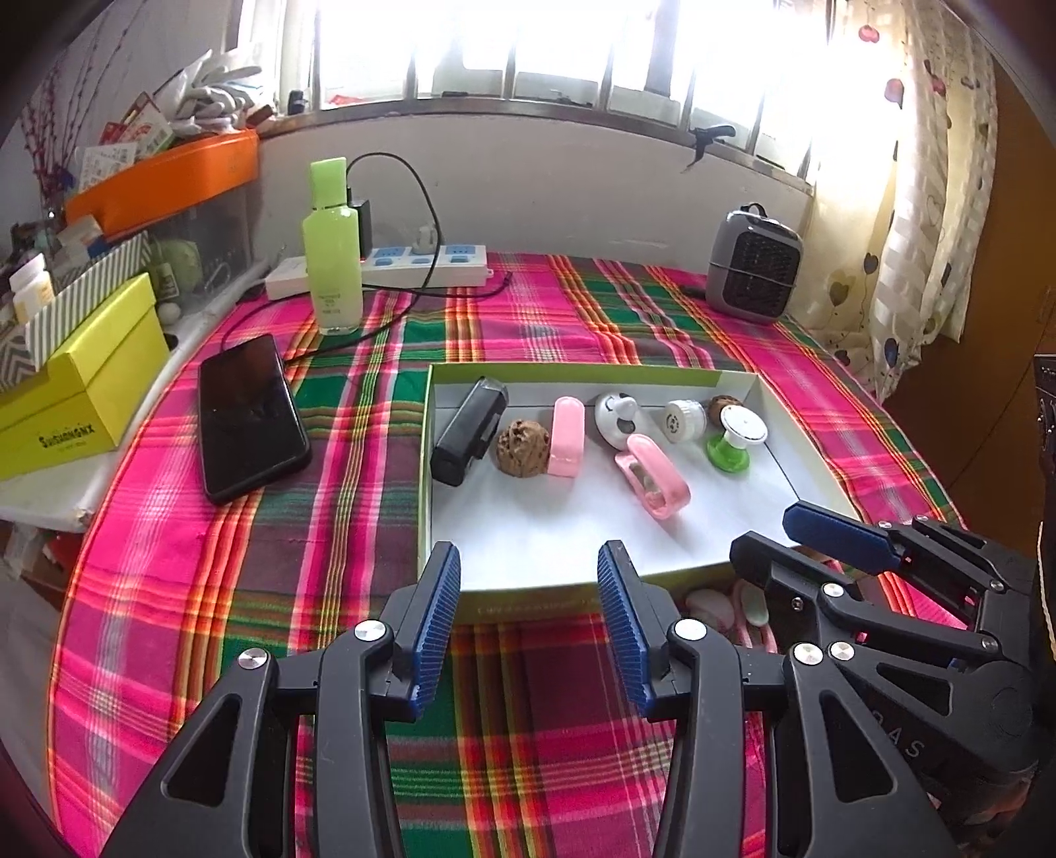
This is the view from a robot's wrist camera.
If I drew a straight line from the brown wrinkled walnut at (x=522, y=448) to the phone at (x=251, y=430), how long would it be in m? Number only.
0.175

How long is the pink stapler at (x=661, y=490) at its longest point in m? Number only.
0.045

How wide is the brown wrinkled walnut at (x=522, y=448), for grasping purposes in m? Number only.
0.028

